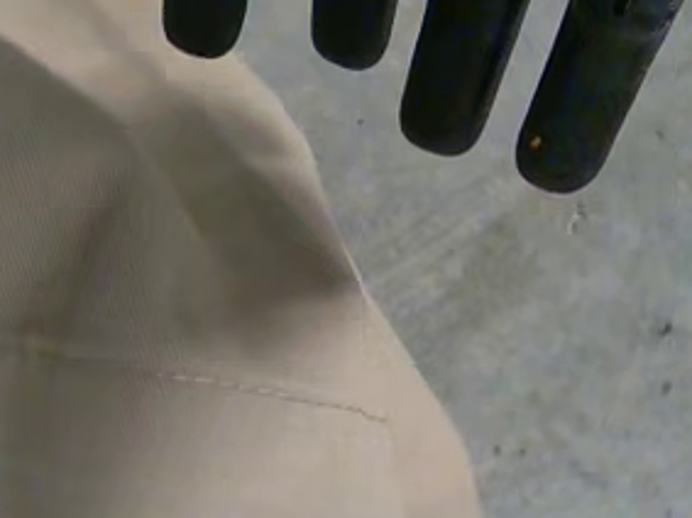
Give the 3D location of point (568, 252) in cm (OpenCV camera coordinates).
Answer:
(10.7, -0.2, 49.8)

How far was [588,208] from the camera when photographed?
500 mm

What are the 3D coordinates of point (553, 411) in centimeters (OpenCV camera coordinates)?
(9.9, 7.5, 48.4)

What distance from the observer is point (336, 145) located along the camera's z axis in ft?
1.797

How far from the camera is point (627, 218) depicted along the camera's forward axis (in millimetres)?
494

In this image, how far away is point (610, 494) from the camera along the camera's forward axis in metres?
0.469

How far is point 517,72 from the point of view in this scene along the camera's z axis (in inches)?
20.69

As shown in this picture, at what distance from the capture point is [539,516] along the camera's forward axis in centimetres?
47.5

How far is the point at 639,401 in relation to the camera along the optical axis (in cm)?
47.4

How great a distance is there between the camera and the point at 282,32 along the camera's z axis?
0.572 meters

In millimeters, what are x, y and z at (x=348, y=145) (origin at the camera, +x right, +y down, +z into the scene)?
(0, -62, 545)

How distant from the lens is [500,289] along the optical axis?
0.504 metres
